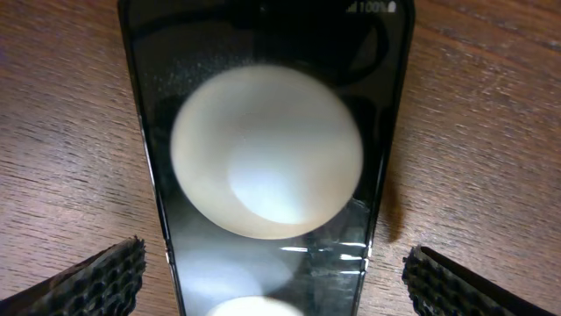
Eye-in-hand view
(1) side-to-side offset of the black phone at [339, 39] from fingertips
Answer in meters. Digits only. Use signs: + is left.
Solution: -0.016
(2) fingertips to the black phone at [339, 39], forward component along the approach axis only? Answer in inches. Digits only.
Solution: 0.3
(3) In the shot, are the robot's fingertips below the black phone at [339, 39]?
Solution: yes
